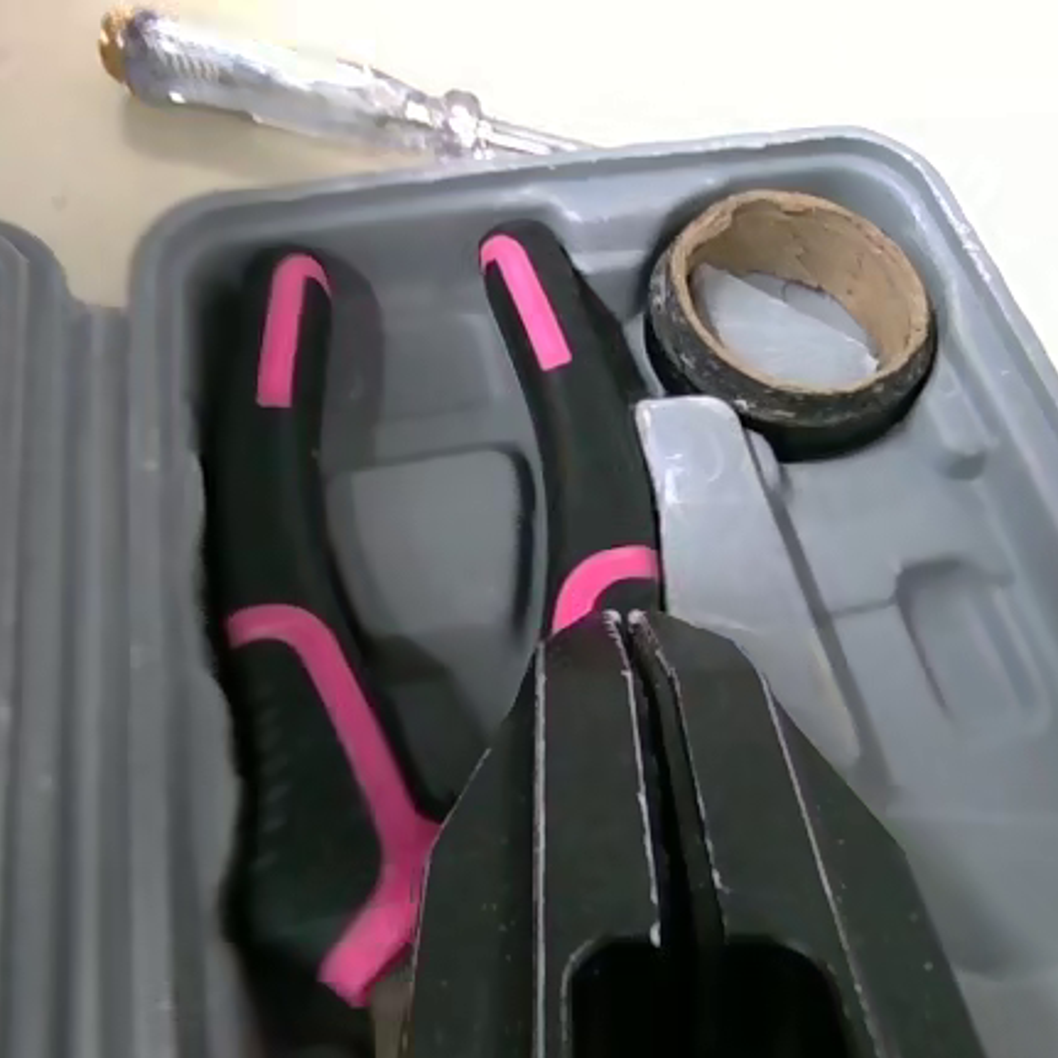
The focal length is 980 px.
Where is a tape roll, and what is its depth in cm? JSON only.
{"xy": [803, 239], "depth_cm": 13.9}
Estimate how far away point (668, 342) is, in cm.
13.1
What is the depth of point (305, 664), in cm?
10.4
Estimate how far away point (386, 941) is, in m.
0.09
